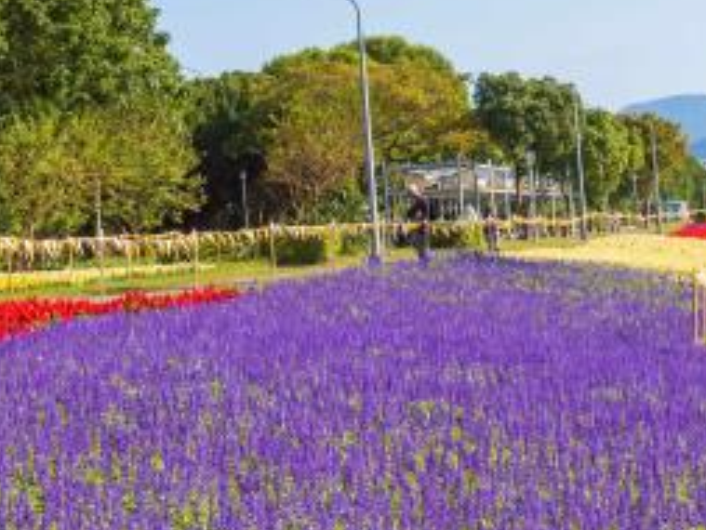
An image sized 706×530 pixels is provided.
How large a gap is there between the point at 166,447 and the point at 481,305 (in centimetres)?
1348

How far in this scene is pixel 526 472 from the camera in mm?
10616

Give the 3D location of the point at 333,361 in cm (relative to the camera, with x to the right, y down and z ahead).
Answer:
(-21, 112, 1754)

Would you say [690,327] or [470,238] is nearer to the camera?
[690,327]

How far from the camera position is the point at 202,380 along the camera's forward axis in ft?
52.5

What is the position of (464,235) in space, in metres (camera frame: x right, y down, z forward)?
(5.35, -1.39, 71.41)

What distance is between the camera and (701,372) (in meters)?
16.1

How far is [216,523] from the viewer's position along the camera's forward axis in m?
9.22

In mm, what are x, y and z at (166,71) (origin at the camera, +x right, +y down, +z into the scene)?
(-8298, -8703, 69008)

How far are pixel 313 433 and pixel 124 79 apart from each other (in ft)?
155

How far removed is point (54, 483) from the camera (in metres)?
10.6

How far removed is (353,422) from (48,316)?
44.1 feet

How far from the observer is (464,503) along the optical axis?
9629mm

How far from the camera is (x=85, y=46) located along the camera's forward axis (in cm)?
5364

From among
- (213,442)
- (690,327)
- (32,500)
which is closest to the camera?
(32,500)

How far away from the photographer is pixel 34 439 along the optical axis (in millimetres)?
12467

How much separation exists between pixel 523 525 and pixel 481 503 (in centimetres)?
71

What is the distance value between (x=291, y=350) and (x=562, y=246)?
3866 centimetres

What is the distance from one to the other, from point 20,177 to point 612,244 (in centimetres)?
2113

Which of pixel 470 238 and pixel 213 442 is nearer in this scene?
pixel 213 442

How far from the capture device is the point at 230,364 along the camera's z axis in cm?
1717

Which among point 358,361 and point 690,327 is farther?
point 690,327

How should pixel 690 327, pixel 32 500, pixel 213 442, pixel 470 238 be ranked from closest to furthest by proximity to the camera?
pixel 32 500
pixel 213 442
pixel 690 327
pixel 470 238
